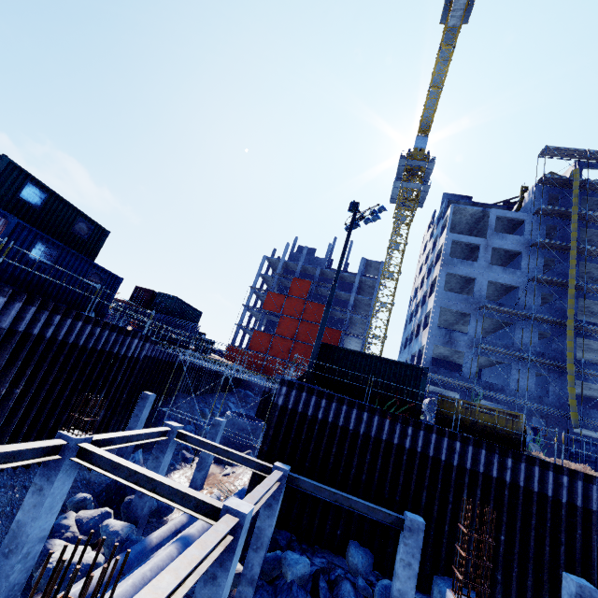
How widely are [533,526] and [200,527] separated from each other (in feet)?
41.4

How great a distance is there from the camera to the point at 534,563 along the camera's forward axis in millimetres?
11352

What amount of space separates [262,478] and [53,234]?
16.0m

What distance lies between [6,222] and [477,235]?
4335 centimetres

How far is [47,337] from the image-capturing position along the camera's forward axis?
36.8 ft

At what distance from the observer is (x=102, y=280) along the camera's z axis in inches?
622

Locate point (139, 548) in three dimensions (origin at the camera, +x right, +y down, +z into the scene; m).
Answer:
(-5.27, 8.27, 9.90)

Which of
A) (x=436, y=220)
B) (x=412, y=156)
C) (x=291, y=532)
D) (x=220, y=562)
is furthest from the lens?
(x=412, y=156)

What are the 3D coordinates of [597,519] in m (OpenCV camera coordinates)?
(11.47, 8.46, 11.49)

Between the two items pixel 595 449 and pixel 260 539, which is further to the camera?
pixel 595 449

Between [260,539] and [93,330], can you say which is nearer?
[260,539]

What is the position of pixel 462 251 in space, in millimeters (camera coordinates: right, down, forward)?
(19298, -5553, 35188)

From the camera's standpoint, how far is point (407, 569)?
9.86 m

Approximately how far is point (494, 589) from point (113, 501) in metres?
15.9

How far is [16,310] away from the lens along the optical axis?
10047 millimetres

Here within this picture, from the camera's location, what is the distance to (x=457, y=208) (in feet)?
113

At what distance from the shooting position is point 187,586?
4.79 meters

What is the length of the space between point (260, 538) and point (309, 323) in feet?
146

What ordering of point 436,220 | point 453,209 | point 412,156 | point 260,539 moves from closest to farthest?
point 260,539, point 453,209, point 436,220, point 412,156

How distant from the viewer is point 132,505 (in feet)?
38.6

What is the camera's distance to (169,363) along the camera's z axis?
25.9 m

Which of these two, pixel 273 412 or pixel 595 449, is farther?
pixel 595 449

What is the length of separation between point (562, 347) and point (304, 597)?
30405 mm
